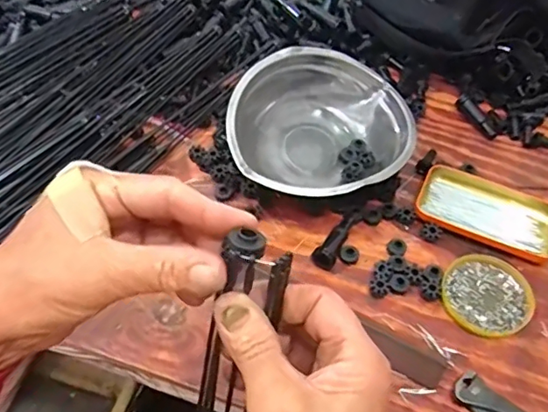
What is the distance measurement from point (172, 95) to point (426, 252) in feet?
1.182

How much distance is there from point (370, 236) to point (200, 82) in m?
0.305

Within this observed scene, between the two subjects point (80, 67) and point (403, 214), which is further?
point (80, 67)

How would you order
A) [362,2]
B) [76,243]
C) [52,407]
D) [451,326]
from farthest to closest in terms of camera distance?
[52,407], [362,2], [451,326], [76,243]

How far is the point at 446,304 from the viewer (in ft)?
1.669

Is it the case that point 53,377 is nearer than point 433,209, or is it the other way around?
point 433,209

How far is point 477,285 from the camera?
0.525 metres

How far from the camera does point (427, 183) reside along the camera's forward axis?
1.953 ft

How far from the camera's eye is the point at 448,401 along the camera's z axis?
456 mm

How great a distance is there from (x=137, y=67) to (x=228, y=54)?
0.409 feet

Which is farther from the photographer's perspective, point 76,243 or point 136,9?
point 136,9

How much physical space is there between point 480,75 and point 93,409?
105.9 cm

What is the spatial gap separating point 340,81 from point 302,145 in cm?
8.7

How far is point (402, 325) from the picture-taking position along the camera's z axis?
1.636ft

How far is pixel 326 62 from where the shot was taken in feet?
2.034

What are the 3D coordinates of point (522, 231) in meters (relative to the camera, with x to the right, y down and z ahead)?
(0.263, 0.027, 0.563)

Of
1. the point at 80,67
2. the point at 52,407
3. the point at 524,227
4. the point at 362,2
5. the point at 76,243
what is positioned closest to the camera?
the point at 76,243

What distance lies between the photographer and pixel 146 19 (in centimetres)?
73.5

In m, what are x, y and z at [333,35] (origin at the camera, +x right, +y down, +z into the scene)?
(0.084, -0.239, 0.748)

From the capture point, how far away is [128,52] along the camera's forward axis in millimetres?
700

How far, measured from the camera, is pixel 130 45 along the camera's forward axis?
70.6 cm

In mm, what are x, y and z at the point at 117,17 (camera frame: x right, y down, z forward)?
(-217, -261, 740)

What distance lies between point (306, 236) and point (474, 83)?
1.129 ft
